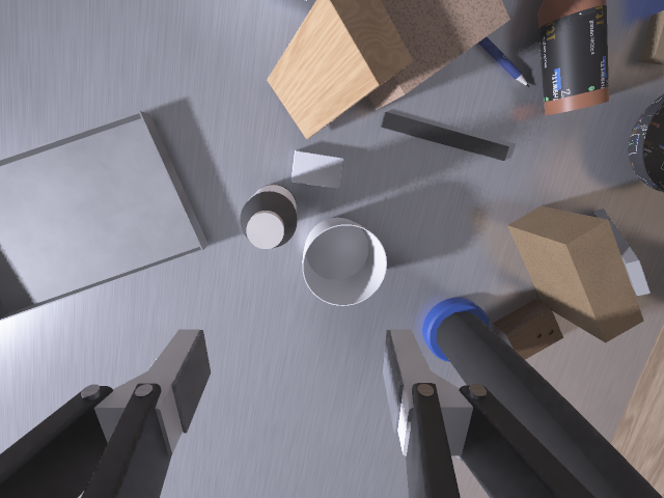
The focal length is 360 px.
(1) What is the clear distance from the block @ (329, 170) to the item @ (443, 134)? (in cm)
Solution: 6
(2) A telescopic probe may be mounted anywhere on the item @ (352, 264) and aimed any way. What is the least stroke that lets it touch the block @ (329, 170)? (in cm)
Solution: 3
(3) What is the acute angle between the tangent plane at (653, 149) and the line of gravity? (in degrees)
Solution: 90
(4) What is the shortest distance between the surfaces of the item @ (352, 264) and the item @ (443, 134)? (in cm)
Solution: 11
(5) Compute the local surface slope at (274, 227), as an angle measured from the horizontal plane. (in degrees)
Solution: 0
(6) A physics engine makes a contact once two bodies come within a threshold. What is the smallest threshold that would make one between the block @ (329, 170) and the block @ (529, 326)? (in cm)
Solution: 29
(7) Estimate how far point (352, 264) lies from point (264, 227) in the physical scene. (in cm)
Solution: 19
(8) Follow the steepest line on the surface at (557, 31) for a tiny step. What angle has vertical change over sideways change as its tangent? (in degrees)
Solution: 63
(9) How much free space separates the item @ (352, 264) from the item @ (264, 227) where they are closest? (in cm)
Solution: 2
